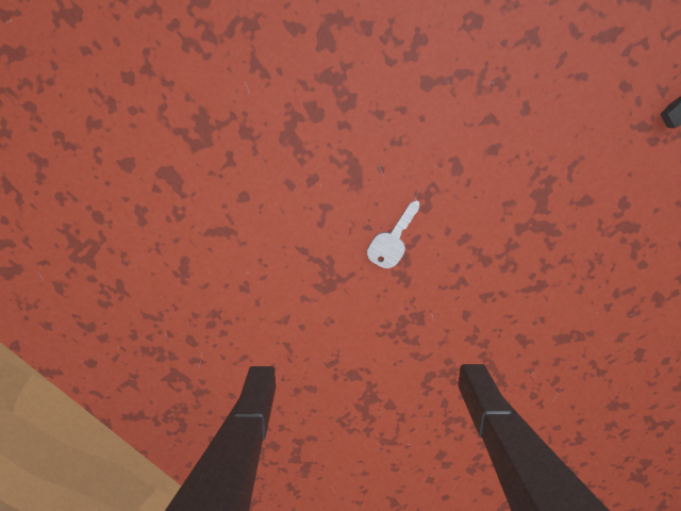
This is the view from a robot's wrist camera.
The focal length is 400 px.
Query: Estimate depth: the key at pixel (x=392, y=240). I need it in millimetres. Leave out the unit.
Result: 235
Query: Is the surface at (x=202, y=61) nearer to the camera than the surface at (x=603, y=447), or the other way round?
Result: surface at (x=202, y=61)
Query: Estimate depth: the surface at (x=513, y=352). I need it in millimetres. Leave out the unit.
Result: 266
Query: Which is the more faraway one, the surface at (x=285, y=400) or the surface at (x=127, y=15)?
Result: surface at (x=285, y=400)
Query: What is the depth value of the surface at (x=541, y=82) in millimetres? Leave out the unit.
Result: 209
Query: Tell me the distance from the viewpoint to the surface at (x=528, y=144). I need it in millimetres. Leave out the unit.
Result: 219
